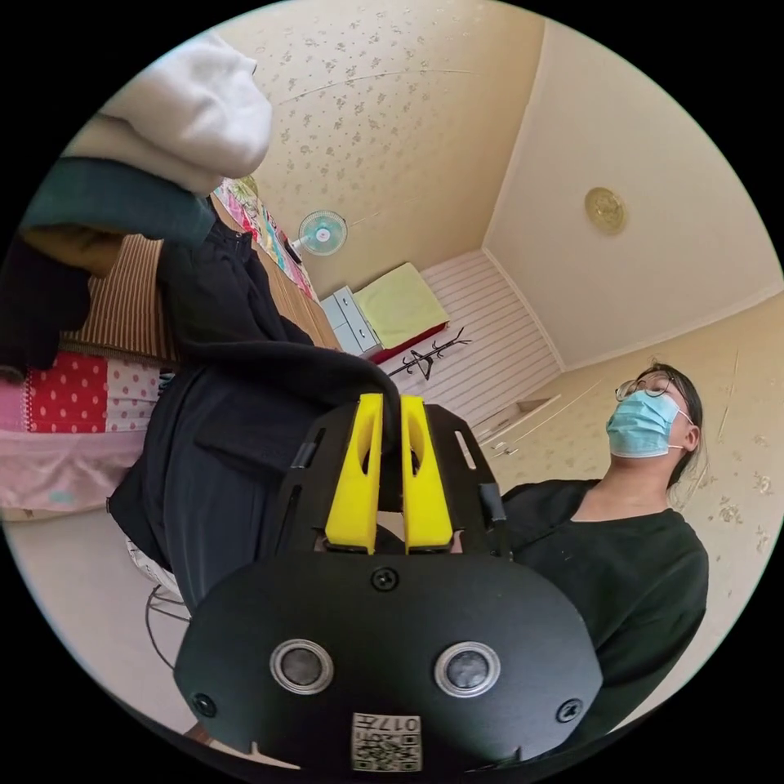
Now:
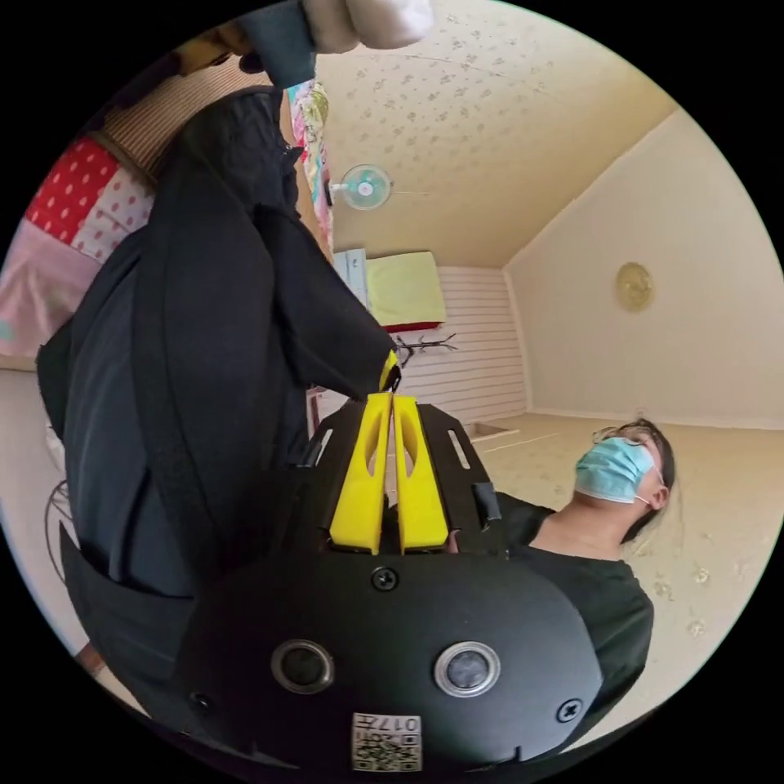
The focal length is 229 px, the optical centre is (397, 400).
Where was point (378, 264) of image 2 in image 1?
[366, 293]
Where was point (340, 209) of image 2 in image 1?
[309, 261]
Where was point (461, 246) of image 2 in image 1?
[434, 243]
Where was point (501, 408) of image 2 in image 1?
[536, 379]
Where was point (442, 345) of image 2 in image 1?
[456, 343]
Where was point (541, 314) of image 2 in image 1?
[536, 274]
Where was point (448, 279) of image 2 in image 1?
[436, 279]
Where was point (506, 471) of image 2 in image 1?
[559, 442]
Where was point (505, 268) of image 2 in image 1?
[484, 245]
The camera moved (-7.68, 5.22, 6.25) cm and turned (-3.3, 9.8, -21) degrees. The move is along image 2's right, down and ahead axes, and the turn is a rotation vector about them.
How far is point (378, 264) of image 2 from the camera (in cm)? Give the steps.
Match in image 1: (366, 293)
Lens distortion: too large to triangulate
Depth ~ 327.1 cm
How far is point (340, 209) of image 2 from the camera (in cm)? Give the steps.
Match in image 1: (309, 261)
Lens distortion: too large to triangulate
Depth ~ 217.6 cm
